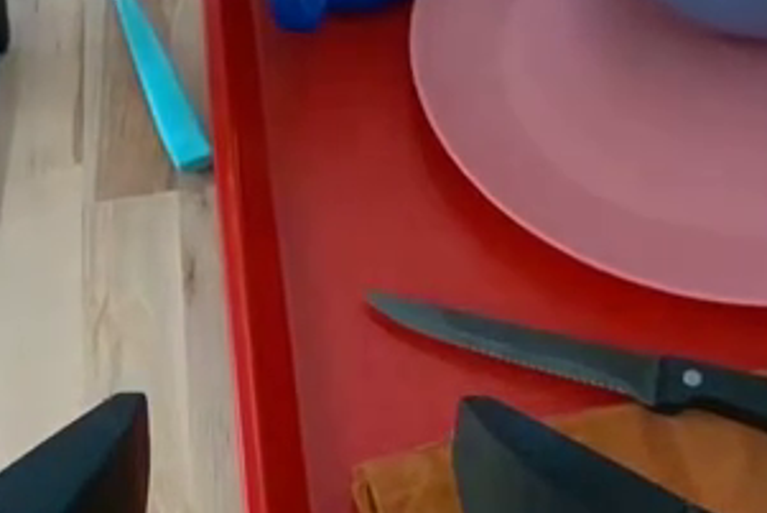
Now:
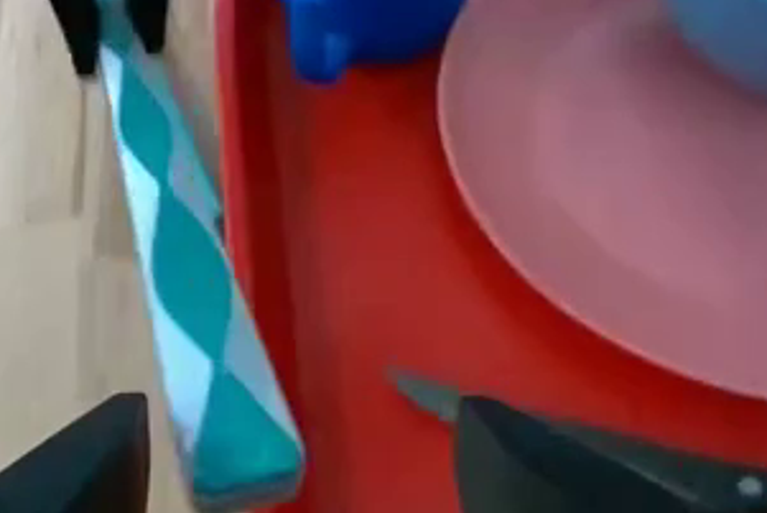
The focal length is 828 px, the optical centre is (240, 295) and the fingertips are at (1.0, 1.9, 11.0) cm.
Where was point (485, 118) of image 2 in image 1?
[455, 61]
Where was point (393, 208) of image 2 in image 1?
[369, 143]
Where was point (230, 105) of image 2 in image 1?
[218, 64]
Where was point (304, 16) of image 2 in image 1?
out of view
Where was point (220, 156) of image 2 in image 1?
[206, 102]
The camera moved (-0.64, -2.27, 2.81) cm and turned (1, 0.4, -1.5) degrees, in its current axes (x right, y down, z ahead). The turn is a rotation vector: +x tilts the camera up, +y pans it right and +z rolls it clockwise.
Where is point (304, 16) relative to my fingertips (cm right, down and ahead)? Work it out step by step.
In image 1: out of view, so can't triangulate
Depth ≈ 30.0 cm
Right of the camera = (x - centre x) × depth / focal length = (304 - 240) × 30.0 / 828 = 2.3 cm
Down from the camera = (y - centre y) × depth / focal length = (16 - 295) × 30.0 / 828 = -10.1 cm
From the fingertips = (right, down, depth) - fingertips = (2.3, -10.1, 30.0) - (1.0, 1.9, 11.0) = (1.3, -12.0, 19.0) cm
Would closing now pinch that exact spot? no
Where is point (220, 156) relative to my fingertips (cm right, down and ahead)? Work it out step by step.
In image 1: (206, 102)
Lens distortion: small
With the camera's turn undone = (206, 102) rotated by (-1, -0.4, 1.5) degrees = (205, 116)
Disparity in y = 116 - 156 = -40 px
Pixels from centre = 116 - 295 = -179 px
Depth = (focal length × move down - pixels from centre × move ahead) / disparity = (828 × (-2.27) - (-179) × 2.81) / (-40) = (-1879.56 - (-502.99)) / (-40) = -1376.57 / (-40) = 34.4 cm
Right of the camera = (x - centre x) × depth / focal length = (220 - 240) × 34.4 / 828 = -0.8 cm
Down from the camera = (y - centre y) × depth / focal length = (156 - 295) × 34.4 / 828 = -5.8 cm
From the fingertips = (right, down, depth) - fingertips = (-0.8, -5.8, 34.4) - (1.0, 1.9, 11.0) = (-1.8, -7.7, 23.4) cm
Would closing now pinch that exact spot? no
